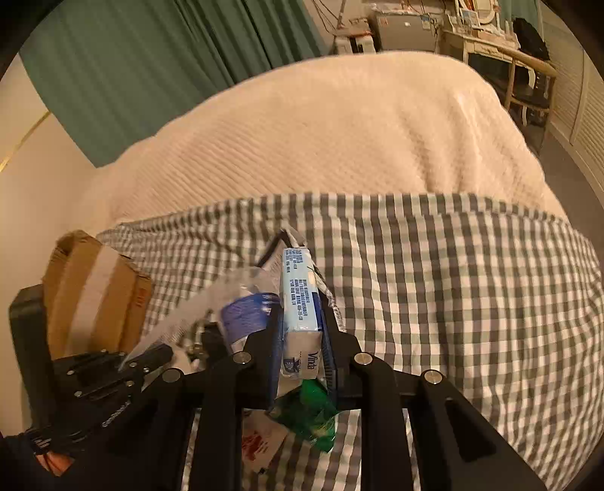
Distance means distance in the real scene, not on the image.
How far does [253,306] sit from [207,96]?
2.045 m

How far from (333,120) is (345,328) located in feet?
0.881

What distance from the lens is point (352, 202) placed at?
0.243 meters

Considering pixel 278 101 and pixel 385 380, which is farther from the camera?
pixel 278 101

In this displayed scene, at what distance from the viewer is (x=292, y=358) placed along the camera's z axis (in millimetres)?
112

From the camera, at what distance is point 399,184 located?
0.789 feet

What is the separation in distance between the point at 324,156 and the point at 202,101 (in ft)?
5.972

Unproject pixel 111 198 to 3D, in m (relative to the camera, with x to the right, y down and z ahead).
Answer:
(-0.521, -0.151, 0.468)

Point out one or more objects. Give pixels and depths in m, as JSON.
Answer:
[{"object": "checked cloth", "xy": [453, 302], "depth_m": 0.167}, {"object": "tissue pack", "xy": [300, 302], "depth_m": 0.120}]

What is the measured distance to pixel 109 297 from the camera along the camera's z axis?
0.216m

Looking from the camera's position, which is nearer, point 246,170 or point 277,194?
point 277,194

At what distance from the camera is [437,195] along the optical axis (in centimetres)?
20.6

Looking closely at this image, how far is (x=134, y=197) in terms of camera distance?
409 mm

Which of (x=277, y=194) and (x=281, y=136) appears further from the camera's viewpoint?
(x=281, y=136)

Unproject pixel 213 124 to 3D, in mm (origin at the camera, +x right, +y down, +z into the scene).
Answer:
(-158, -229, 348)

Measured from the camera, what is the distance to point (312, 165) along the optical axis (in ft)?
0.908

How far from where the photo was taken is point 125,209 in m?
0.421

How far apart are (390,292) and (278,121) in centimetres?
28.1
